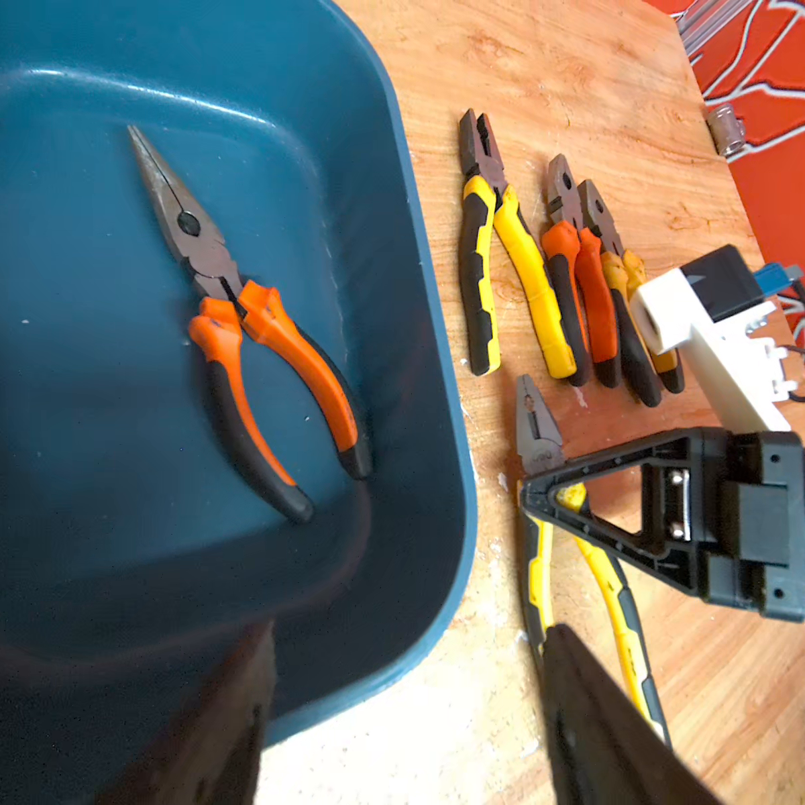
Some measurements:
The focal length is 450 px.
- If I put my fingers on the left side of the yellow-handled pliers @ 539,443, from the camera's view, are they between the yellow-handled pliers @ 539,443 and the amber-handled pliers @ 240,306?
- Yes
- Would the amber-handled pliers @ 240,306 survive a crop that discards the left half of the image?
- No
